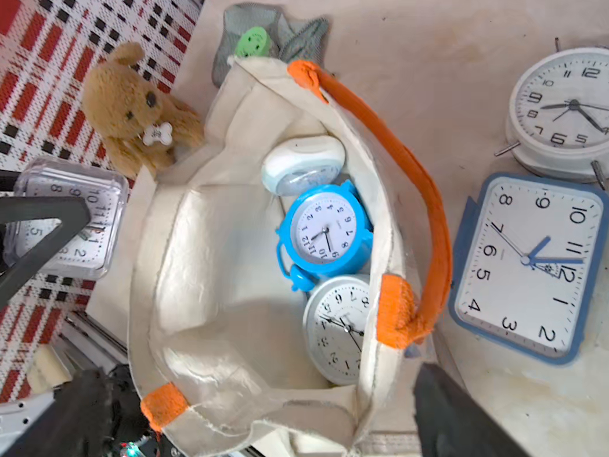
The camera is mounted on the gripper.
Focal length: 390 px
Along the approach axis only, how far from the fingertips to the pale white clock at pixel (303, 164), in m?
About 0.360 m along the axis.

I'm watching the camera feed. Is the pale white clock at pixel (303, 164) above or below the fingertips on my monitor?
The pale white clock at pixel (303, 164) appears above the fingertips in the image.

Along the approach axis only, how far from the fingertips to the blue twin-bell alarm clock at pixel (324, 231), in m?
About 0.337 m along the axis.

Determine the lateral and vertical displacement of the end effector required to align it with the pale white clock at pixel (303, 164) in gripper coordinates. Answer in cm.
The sideways and vertical offset from the gripper's axis to the pale white clock at pixel (303, 164) is 5.9 cm to the right and 11.0 cm down.

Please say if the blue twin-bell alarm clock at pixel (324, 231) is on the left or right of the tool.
It's right for the blue twin-bell alarm clock at pixel (324, 231).

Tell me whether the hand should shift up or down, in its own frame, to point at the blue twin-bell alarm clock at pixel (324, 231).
For pointing at the blue twin-bell alarm clock at pixel (324, 231), the required vertical shift in the gripper frame is down.

